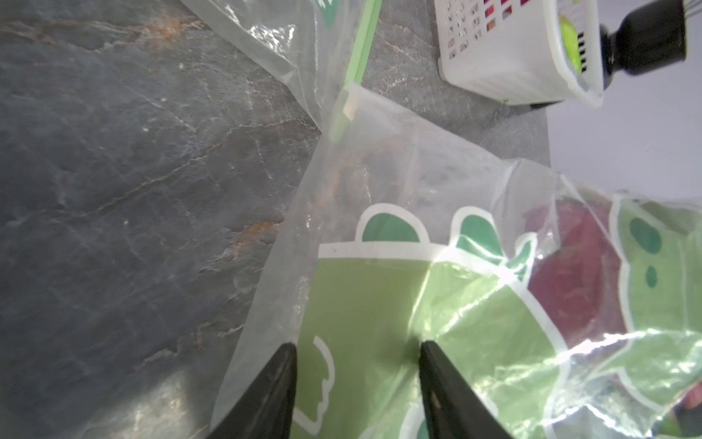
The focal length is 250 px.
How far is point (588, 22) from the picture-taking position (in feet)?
1.07

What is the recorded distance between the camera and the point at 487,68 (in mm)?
233

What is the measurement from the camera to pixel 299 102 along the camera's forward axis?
0.16 metres

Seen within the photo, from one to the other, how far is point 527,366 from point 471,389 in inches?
1.62

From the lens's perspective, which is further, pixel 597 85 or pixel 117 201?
pixel 597 85

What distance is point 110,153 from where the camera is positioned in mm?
104

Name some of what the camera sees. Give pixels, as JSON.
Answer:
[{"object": "dragon fruit", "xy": [569, 273]}]

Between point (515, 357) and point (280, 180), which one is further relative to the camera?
point (280, 180)

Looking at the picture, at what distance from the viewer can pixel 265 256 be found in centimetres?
14.3

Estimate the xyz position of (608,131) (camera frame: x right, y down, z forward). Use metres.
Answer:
(0.527, -0.165, 0.509)

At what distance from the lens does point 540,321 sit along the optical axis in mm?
93

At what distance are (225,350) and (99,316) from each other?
0.174 feet

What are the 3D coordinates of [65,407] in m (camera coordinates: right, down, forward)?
(-0.109, 0.068, 0.093)

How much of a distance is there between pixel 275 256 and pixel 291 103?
0.296ft

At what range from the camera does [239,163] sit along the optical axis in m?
0.14

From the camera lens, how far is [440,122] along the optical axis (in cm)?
26.7

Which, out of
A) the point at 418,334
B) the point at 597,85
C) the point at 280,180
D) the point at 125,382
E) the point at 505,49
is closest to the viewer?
the point at 418,334

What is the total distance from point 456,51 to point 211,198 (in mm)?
254
